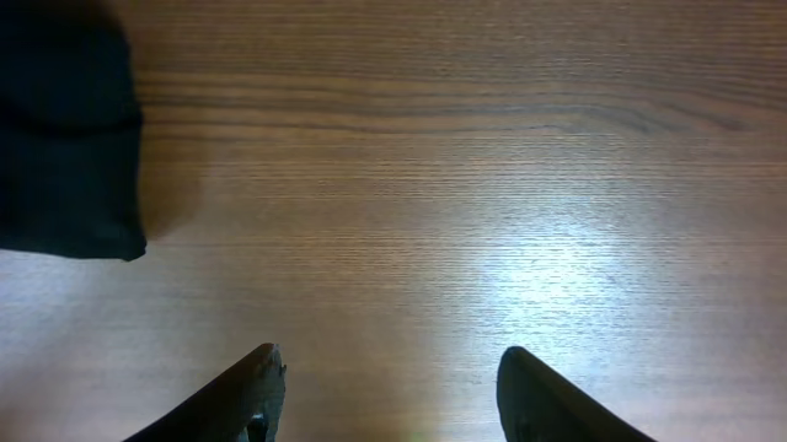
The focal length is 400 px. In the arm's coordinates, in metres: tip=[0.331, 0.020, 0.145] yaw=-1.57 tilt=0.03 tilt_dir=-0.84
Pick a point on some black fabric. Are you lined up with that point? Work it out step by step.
Black fabric: at (69, 108)
Spot straight below the gripper: (385, 174)
Offset right in the image ≈ -0.173 m
Offset up in the image ≈ 0.040 m
Image right, in the arm's axes = (cos(yaw), sin(yaw)) = (cos(-1.57), sin(-1.57)) = (0.001, -1.000)
Image up, in the arm's axes = (-sin(yaw), cos(yaw)) = (1.000, 0.001)
Move = offset right × image right + offset up × image up = -0.173 × (0.001, -1.000) + 0.040 × (1.000, 0.001) = (0.040, 0.173) m
Goal = tip + move = (0.331, 0.020) + (0.040, 0.173) = (0.371, 0.193) m
Length of the move = √(0.040² + 0.173²) = 0.178 m
Lined up (within 0.02 m)? 0.178 ≥ 0.02, so no
